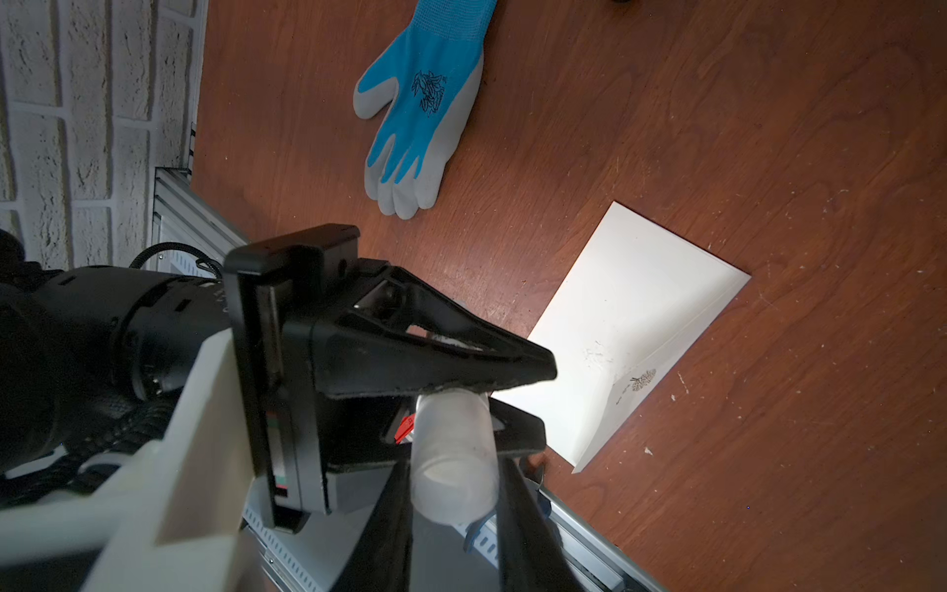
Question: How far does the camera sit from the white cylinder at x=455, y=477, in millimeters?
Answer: I'd estimate 82 mm.

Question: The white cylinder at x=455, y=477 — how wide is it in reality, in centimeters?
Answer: Just about 2.2 cm.

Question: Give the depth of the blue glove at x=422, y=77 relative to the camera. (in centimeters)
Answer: It's 30.8 cm away.

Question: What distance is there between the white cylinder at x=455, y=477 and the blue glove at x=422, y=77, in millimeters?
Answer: 321 mm

